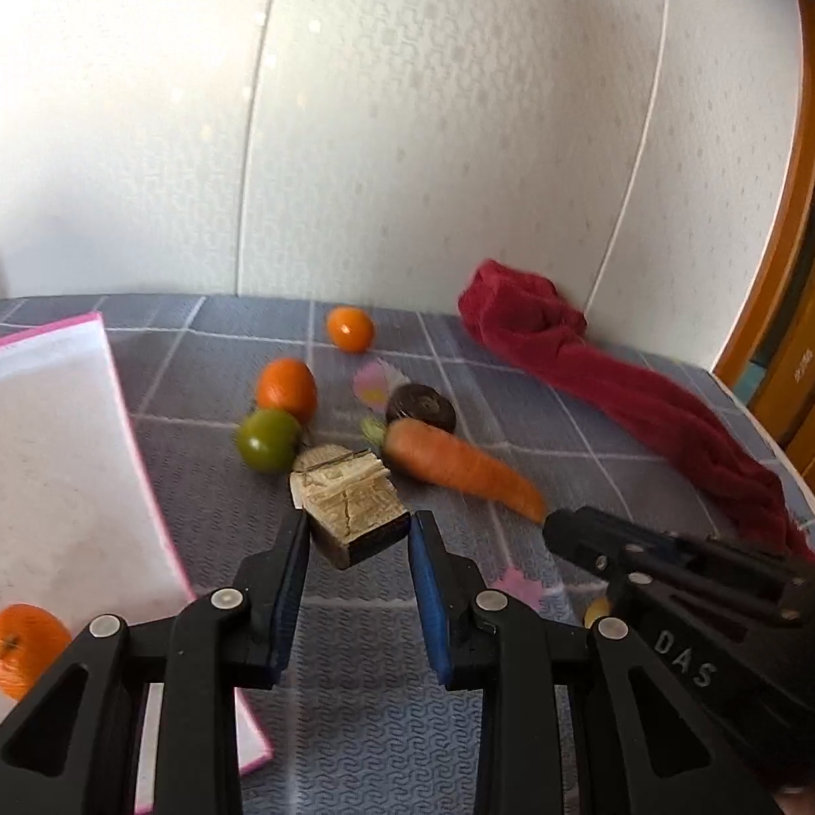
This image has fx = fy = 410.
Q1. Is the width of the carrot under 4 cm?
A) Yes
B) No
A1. A

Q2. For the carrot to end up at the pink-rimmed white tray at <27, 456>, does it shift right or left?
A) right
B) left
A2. B

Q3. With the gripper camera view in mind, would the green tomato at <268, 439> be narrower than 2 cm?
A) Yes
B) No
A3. B

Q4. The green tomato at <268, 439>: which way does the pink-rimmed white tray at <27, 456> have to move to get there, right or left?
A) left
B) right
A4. B

